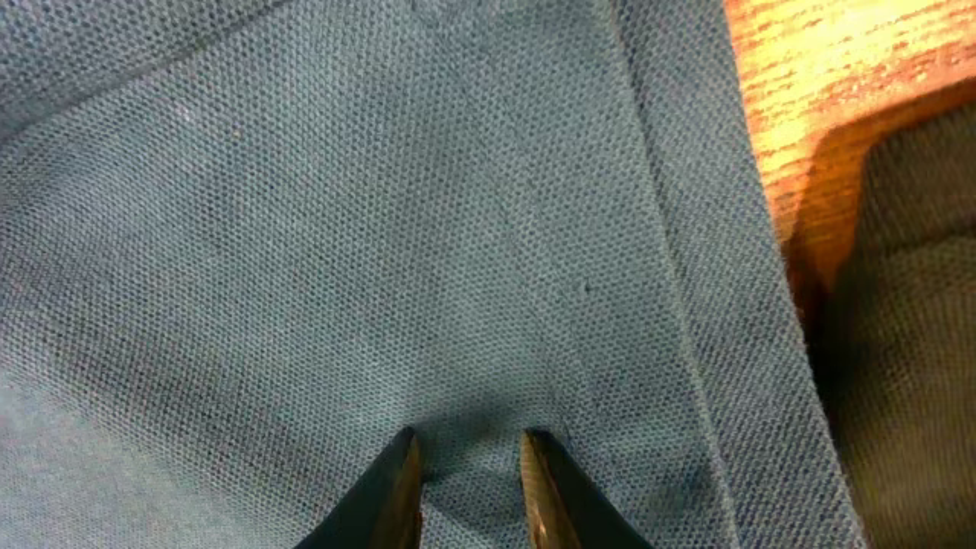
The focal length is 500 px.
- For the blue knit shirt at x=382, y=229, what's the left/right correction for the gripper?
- 1.6cm left.
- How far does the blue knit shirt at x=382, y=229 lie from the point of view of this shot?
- 8.1cm.
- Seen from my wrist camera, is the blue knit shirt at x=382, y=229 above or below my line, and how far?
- 4.4cm up.
